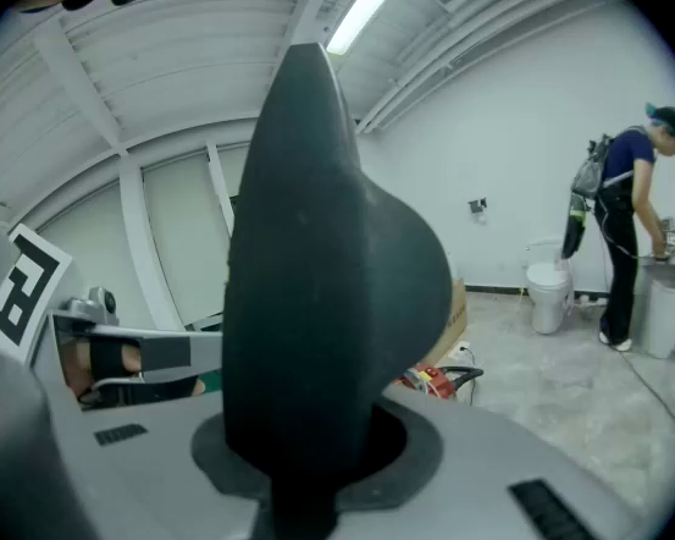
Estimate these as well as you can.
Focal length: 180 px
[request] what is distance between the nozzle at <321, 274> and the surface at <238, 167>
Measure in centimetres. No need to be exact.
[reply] Roughly 236 centimetres.
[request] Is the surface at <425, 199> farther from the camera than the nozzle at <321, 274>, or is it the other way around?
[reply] The surface at <425, 199>.
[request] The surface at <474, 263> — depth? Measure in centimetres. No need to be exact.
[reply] Roughly 195 centimetres.
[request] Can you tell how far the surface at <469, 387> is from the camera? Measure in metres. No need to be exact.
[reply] Roughly 0.85 metres.
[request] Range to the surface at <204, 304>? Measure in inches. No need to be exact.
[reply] Roughly 63 inches.
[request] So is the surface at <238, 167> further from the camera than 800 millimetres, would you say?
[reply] Yes.
